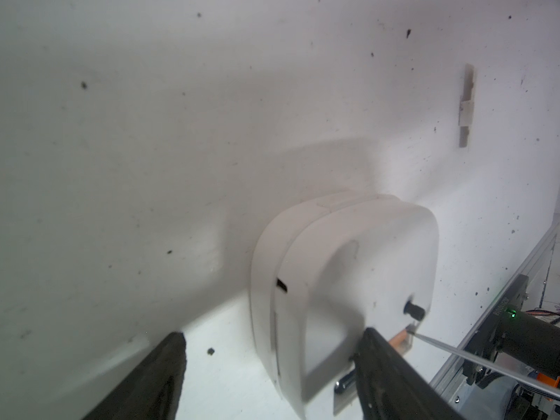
depth to the spot at (x=229, y=165): 8.9cm
less depth (the spot at (x=20, y=218) vs the spot at (x=204, y=384)): The spot at (x=20, y=218)
range delta the spot at (x=443, y=112) minus the spot at (x=309, y=179): 4.9cm
